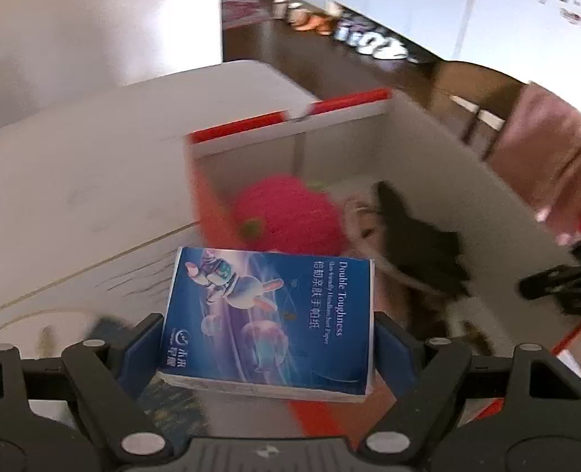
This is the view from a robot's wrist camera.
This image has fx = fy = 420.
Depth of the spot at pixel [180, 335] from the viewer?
5 inches.
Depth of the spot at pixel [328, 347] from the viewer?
5 inches.
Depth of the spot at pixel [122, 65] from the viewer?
45 inches.
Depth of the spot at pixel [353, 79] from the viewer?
81 inches.
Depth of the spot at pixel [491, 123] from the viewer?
29 inches.
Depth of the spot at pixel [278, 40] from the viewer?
90 inches.
